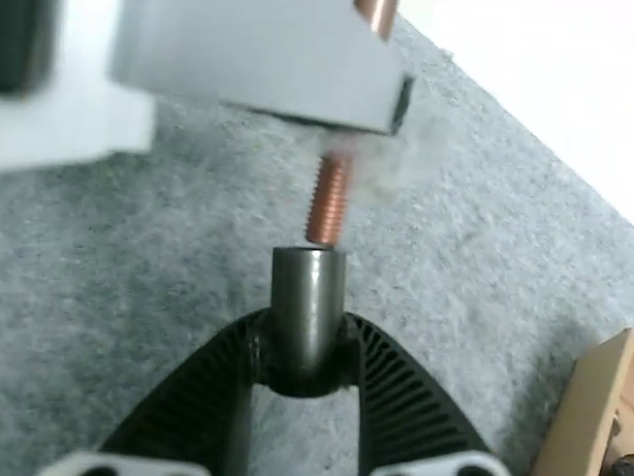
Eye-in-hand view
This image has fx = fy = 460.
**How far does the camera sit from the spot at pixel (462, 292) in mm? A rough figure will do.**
266 millimeters

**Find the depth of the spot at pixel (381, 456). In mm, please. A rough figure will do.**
80 millimeters

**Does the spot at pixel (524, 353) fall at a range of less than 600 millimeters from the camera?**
Yes

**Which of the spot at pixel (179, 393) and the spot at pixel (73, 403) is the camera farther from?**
The spot at pixel (73, 403)

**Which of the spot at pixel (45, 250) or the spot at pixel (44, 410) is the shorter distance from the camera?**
The spot at pixel (44, 410)

